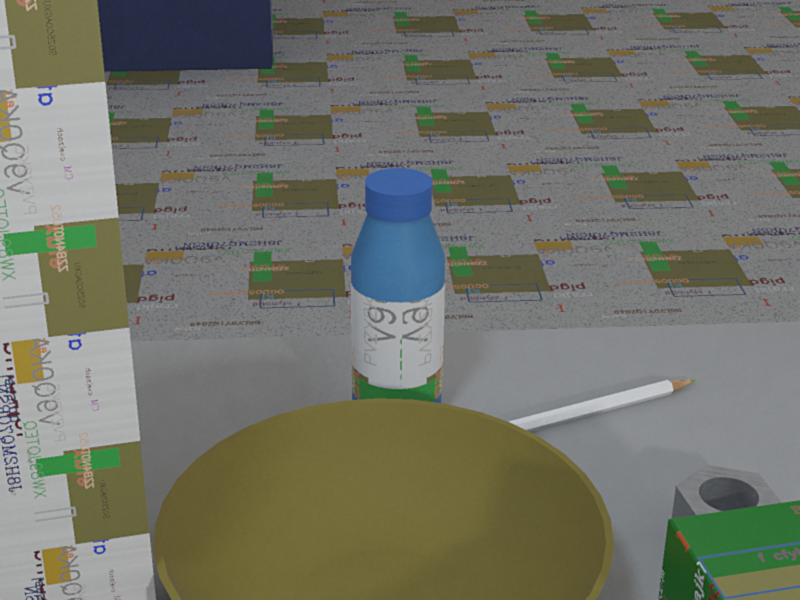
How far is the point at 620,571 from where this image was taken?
57.7 centimetres

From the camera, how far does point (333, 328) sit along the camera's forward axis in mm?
2273

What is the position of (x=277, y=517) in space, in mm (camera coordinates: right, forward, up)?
(-51, 580, -90)

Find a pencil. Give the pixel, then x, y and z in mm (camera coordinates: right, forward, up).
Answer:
(600, 405), at (97, 676, -51)

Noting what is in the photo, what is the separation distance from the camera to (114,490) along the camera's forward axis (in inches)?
19.04

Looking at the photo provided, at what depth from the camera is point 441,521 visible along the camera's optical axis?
0.589m

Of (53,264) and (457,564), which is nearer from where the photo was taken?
(53,264)

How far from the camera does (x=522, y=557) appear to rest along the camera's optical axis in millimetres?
562

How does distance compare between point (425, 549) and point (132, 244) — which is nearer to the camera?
point (425, 549)

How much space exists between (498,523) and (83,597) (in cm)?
17.3

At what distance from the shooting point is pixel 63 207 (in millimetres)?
430

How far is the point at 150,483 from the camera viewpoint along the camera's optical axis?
62.7 centimetres

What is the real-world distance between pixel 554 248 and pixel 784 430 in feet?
6.146

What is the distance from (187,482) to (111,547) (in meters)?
0.063

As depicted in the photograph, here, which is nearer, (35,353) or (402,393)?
(35,353)

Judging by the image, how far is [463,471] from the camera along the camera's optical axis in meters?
0.594

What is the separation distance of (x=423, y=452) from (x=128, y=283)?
1866mm

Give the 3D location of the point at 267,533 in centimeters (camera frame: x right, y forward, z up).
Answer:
(-5.4, 57.4, -9.6)
